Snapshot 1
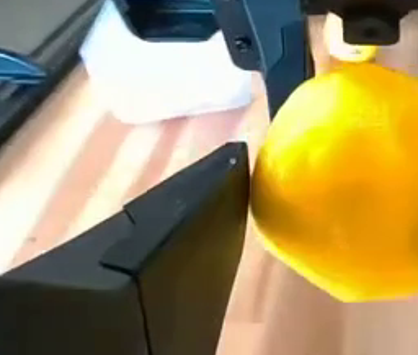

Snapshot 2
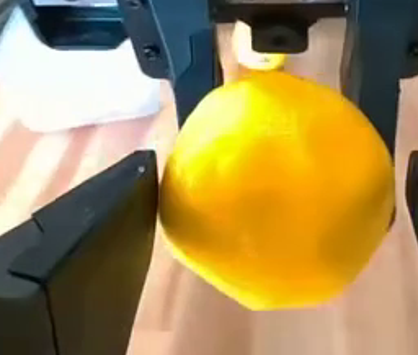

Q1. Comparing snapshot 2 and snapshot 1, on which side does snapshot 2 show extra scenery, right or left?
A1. right

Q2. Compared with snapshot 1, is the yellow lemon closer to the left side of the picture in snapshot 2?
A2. yes

